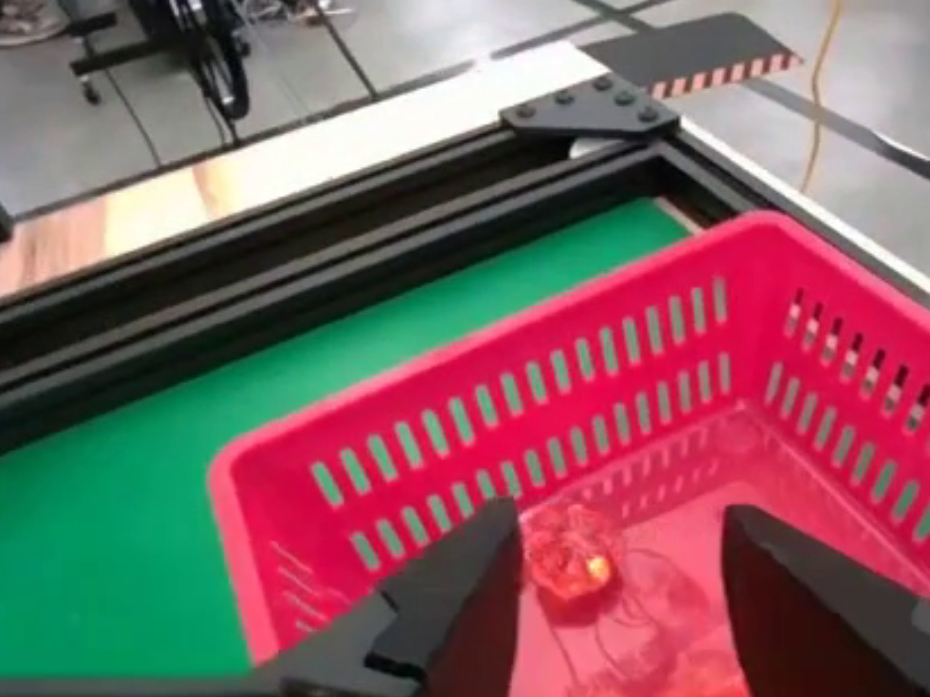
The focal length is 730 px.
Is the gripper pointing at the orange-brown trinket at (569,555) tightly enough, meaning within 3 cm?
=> No
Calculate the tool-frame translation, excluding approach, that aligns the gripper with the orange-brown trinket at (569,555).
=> To center the orange-brown trinket at (569,555) on the tool axis, the gripper moves 0.8 cm to the left and 4.9 cm down.
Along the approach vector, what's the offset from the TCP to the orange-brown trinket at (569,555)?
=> Depth-wise, along the approach, the orange-brown trinket at (569,555) lies in front of the fingers by 7.2 cm.
